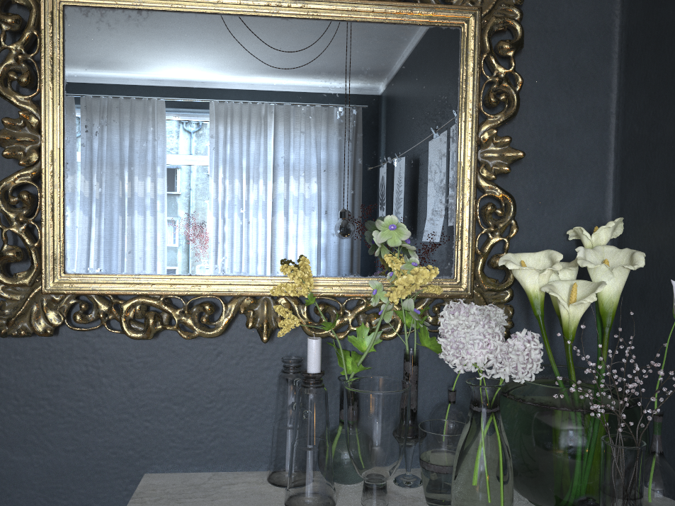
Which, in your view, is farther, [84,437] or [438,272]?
[84,437]

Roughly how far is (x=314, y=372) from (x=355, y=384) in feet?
0.35

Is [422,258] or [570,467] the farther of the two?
[422,258]

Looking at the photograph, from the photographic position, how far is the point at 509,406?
1.13 meters

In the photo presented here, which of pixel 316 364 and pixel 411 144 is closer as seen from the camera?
pixel 316 364

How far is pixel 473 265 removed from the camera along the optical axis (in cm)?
131

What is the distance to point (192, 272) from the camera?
1268 millimetres

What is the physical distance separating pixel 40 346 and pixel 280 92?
703mm

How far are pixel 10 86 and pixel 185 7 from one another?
1.20 ft

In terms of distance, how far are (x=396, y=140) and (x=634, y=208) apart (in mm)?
509

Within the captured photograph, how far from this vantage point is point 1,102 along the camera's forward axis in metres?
1.24

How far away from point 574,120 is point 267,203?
681 mm

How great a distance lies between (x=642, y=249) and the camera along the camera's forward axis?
126 centimetres

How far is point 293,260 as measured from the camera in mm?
1286

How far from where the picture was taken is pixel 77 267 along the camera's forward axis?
4.09 feet

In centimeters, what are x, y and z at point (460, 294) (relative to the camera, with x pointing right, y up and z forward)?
(26, -9, 130)

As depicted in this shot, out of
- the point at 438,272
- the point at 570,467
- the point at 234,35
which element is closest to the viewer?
the point at 570,467

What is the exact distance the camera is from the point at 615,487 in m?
0.95

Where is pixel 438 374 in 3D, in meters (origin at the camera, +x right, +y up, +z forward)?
(0.22, -0.26, 1.34)

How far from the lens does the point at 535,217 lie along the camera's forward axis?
4.43 ft

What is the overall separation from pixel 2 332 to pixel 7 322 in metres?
0.02

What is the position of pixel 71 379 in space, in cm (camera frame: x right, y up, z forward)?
(-54, -26, 127)

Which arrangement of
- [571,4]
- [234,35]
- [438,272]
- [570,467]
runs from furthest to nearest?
[571,4] > [234,35] > [438,272] > [570,467]
